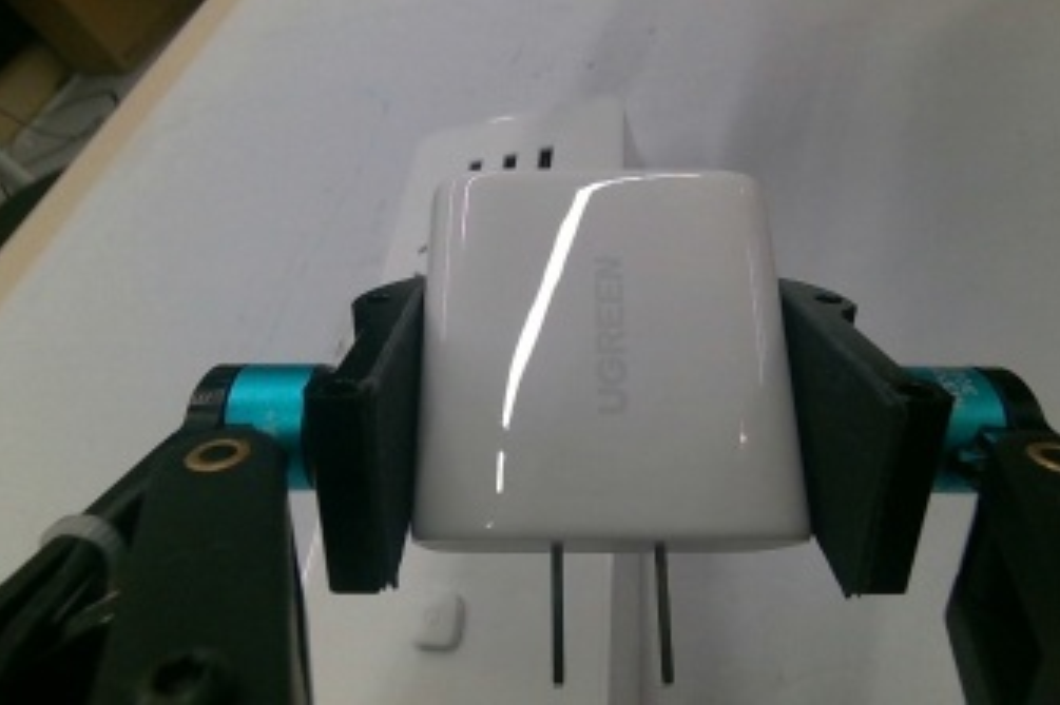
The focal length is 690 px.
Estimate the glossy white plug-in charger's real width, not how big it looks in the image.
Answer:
4.8 cm
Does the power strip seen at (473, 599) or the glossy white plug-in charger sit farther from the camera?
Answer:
The power strip
